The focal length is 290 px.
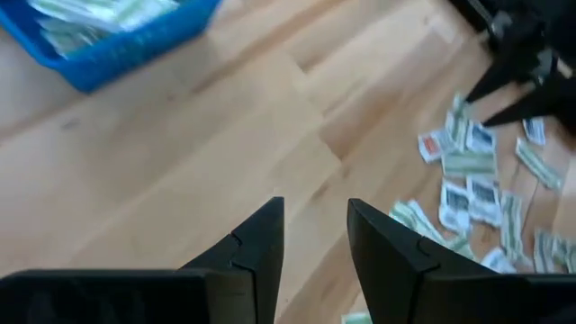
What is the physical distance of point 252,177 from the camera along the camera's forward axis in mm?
250

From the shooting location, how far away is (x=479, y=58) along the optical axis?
45.1 cm

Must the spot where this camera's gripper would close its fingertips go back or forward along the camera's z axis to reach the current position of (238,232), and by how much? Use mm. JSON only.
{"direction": "back", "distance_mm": 34}

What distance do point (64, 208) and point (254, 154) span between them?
0.464 ft

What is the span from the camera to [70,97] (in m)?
0.22

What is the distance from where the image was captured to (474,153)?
1.212 ft

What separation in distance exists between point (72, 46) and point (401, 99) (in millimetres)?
326

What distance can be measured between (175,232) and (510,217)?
38.5cm

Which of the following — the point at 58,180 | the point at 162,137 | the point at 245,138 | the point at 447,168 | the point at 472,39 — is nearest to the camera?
the point at 58,180

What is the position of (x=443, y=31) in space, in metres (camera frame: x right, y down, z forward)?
(0.233, -0.201, 0.438)

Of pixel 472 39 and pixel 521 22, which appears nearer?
pixel 521 22

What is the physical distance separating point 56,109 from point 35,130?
20mm

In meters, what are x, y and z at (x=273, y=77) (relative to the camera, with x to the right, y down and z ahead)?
(-0.017, -0.087, 0.292)

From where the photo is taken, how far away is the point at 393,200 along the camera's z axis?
0.981ft

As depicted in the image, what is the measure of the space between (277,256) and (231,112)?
0.19 m

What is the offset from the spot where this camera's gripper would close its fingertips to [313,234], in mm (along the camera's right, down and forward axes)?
(11, 42, 145)

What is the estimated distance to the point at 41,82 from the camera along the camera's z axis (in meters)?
0.21

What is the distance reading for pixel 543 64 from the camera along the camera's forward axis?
45.9 centimetres

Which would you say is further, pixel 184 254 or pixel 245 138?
pixel 245 138

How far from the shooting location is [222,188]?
0.781 feet

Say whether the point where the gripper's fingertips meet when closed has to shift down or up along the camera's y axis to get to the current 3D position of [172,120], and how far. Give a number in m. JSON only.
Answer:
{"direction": "up", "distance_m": 0.056}

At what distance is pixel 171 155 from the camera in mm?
231

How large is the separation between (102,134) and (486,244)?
39.6 centimetres

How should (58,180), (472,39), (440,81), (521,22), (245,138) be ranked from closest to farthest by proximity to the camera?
(58,180)
(245,138)
(521,22)
(440,81)
(472,39)

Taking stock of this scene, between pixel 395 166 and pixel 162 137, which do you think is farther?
pixel 395 166

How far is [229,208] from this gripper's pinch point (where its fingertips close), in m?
0.14

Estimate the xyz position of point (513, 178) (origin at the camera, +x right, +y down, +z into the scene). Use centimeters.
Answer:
(29.9, 1.9, 38.6)
